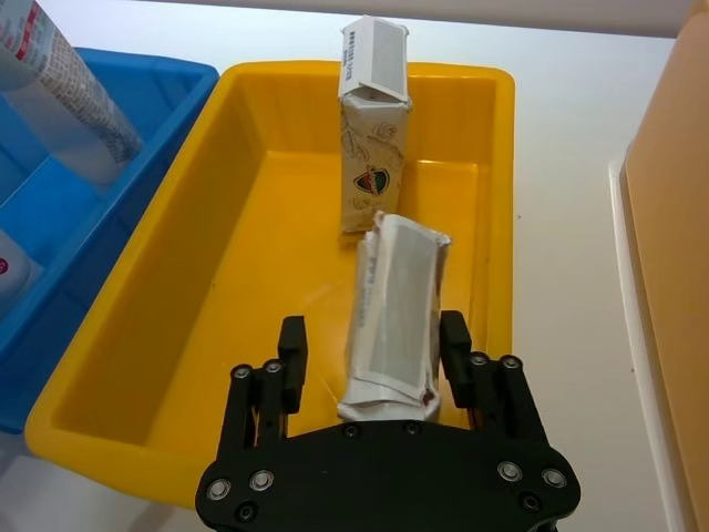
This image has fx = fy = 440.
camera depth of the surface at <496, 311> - 0.173 m.
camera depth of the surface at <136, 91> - 0.306 m.
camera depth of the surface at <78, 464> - 0.154 m.
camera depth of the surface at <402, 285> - 0.148 m.
